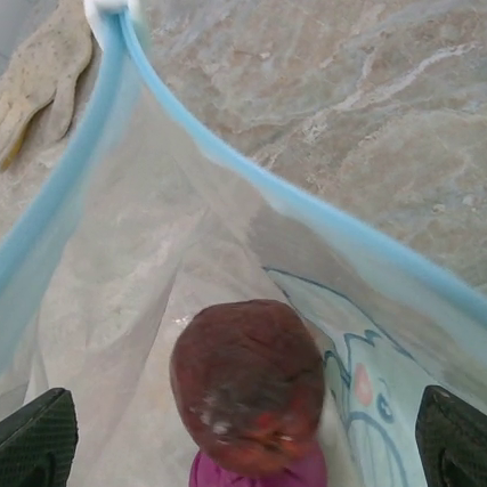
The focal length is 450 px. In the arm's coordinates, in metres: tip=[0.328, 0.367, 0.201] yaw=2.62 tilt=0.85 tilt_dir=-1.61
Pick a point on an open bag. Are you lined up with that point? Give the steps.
Open bag: at (140, 317)
Where the gripper would land if lowered straight down: (398, 387)
Offset right in the image ~ -0.188 m
Offset up in the image ~ 0.051 m
Image right, in the arm's axes = (cos(yaw), sin(yaw)) = (cos(2.62), sin(2.62)) = (-0.867, 0.498)
Image up, in the arm's axes = (-sin(yaw), cos(yaw)) = (-0.498, -0.867)
Move = offset right * image right + offset up * image up = -0.188 * (-0.867, 0.498) + 0.051 * (-0.498, -0.867) = (0.138, -0.138) m
New position = tip + move = (0.328, 0.367) + (0.138, -0.138) = (0.466, 0.229) m
Length of the move = sqrt(0.138**2 + (-0.138)**2) = 0.195 m
Lined up (within 0.02 m)? 0.195 >= 0.02, so no
